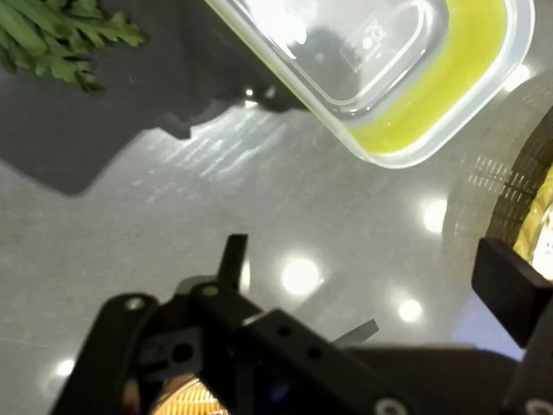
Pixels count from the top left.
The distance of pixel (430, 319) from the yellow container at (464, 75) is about 24.0 cm.
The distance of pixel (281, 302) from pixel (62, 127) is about 19.7 cm.
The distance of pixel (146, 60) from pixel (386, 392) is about 21.9 cm.
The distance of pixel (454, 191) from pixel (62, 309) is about 30.1 cm.
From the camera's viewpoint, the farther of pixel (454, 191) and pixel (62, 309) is pixel (454, 191).
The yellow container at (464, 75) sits 23.9 cm from the camera.
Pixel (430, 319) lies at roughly 39.3 cm from the camera.
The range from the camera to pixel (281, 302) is 33.5 cm.
